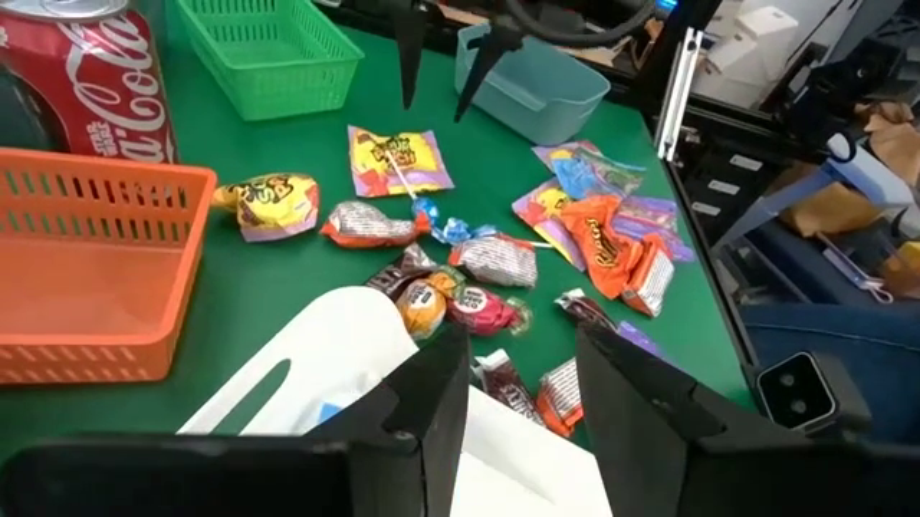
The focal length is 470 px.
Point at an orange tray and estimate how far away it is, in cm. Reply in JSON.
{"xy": [104, 216], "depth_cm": 25.8}
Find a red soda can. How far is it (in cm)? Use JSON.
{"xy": [78, 45], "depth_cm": 20.9}
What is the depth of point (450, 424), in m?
0.08
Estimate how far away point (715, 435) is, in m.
0.06
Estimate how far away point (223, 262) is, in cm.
28.5
